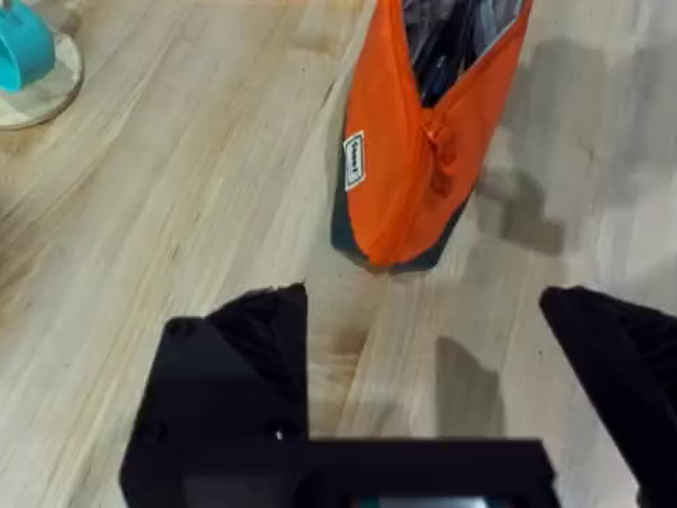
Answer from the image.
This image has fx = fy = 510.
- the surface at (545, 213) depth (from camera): 391 mm.
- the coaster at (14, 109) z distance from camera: 375 mm.
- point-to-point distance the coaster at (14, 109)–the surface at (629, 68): 495 mm.
